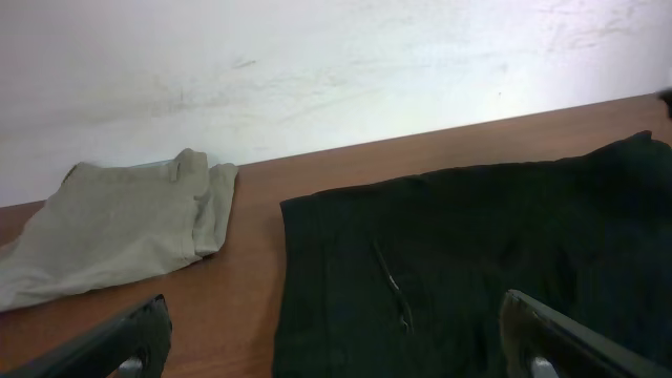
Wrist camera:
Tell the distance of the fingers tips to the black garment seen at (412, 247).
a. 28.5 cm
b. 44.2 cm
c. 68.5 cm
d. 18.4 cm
a
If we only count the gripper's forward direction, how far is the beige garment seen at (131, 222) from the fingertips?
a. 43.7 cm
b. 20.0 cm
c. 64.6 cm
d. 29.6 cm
d
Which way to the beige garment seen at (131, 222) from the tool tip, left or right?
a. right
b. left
b
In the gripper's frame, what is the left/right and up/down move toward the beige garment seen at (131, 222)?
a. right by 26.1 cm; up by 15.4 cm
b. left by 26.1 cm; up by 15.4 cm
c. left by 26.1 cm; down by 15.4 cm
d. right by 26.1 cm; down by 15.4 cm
c
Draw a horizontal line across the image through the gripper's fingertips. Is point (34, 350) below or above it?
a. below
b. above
a
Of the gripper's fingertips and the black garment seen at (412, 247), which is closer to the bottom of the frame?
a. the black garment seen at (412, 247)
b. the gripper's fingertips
b
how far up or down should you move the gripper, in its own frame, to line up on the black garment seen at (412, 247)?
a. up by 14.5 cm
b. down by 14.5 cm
b
